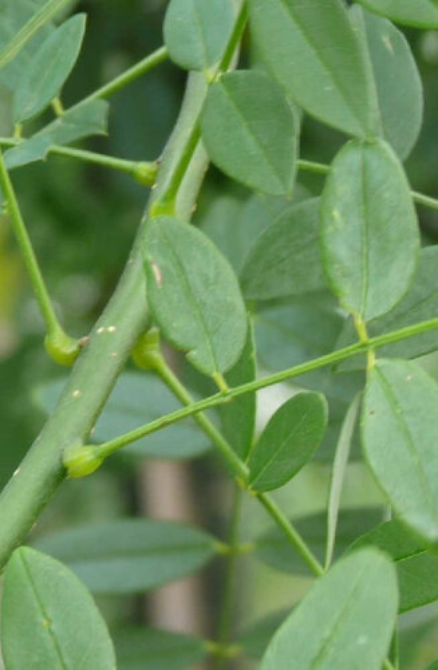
The estimated depth of the bright green leaflet at (x=130, y=554) from the camera is 34.2 centimetres.
The physical width of the bright green leaflet at (x=130, y=554) comes out to 1.2 centimetres.
In the real world, the longest dimension of the bright green leaflet at (x=130, y=554) is about 3.0 centimetres.
